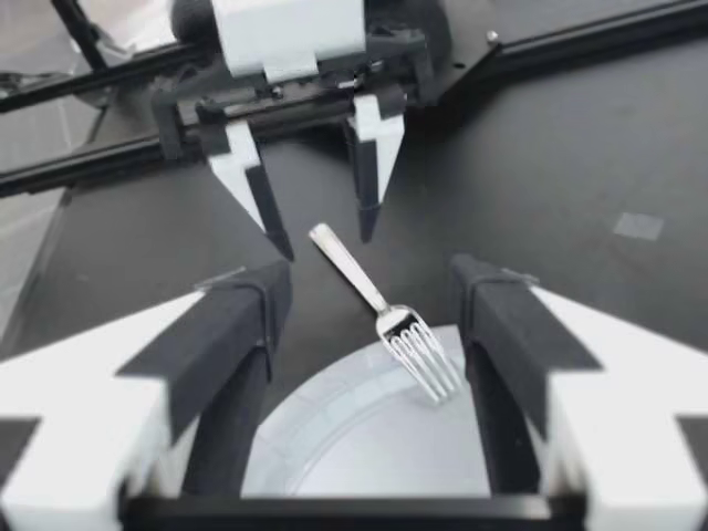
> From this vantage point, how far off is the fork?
~0.460 m
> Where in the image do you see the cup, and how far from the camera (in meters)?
no cup in this image
